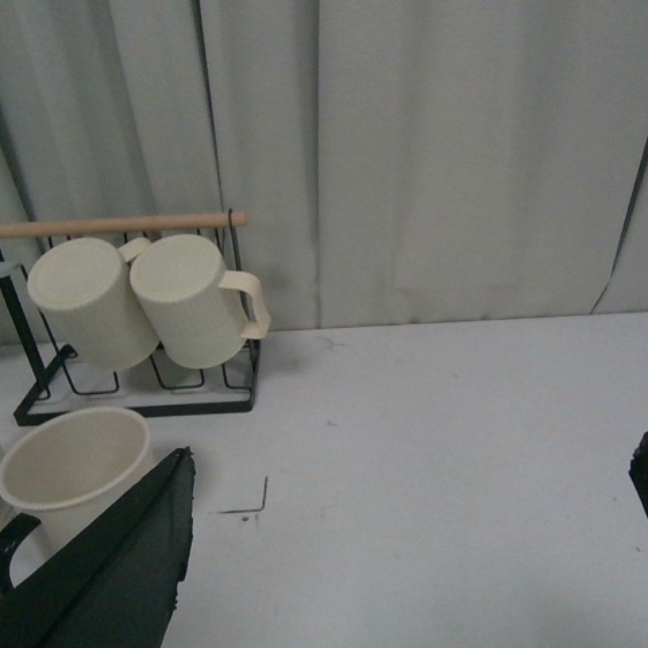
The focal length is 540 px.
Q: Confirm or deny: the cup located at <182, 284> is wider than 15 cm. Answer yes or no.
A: No.
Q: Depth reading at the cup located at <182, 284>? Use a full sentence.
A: The camera sees the cup located at <182, 284> at a depth of 41.8 cm.
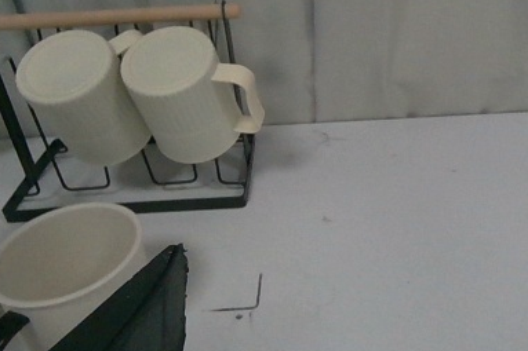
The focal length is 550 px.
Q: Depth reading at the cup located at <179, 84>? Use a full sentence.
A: The camera sees the cup located at <179, 84> at a depth of 41.4 cm.
